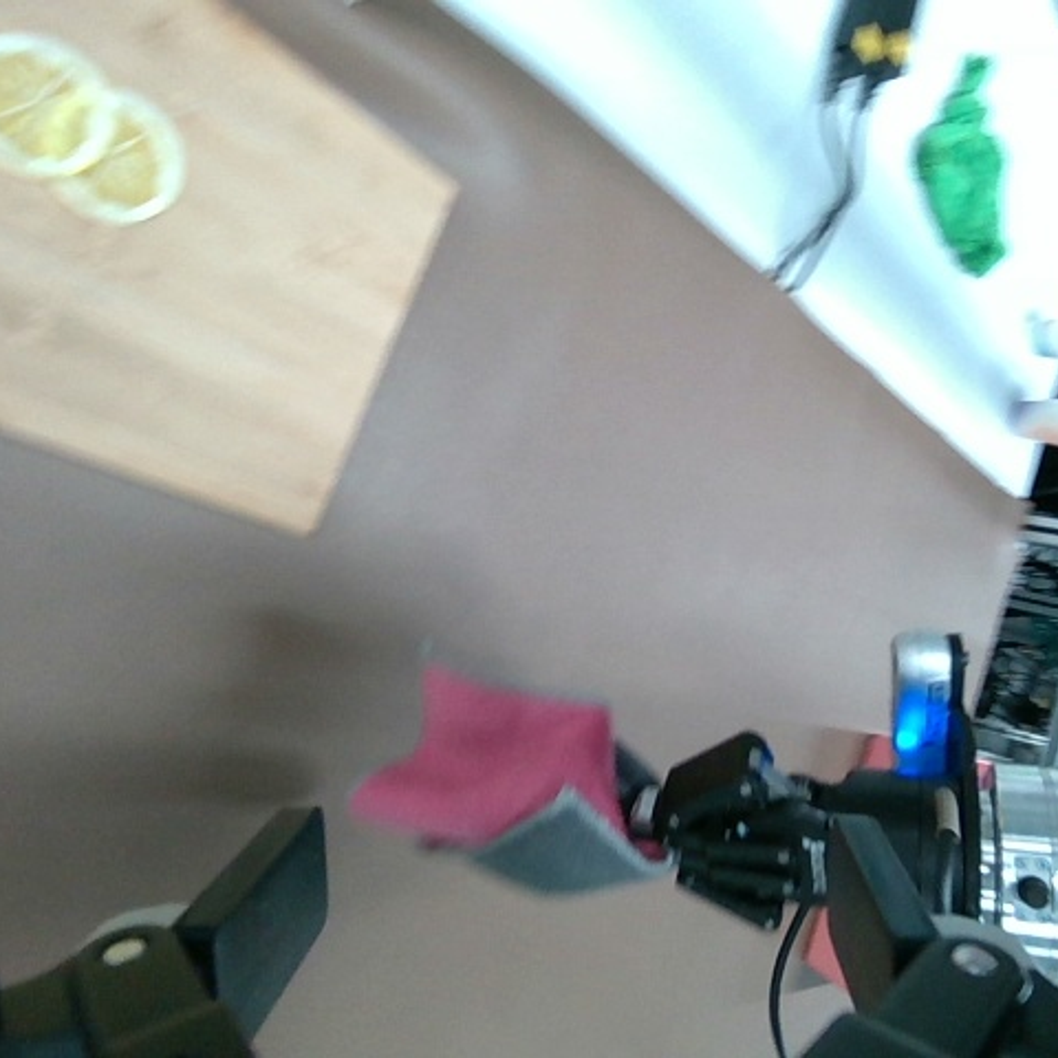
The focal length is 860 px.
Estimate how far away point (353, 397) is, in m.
0.523
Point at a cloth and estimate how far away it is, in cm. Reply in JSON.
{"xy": [957, 153], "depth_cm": 93.1}
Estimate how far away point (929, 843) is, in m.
0.367
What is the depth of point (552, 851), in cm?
38.9
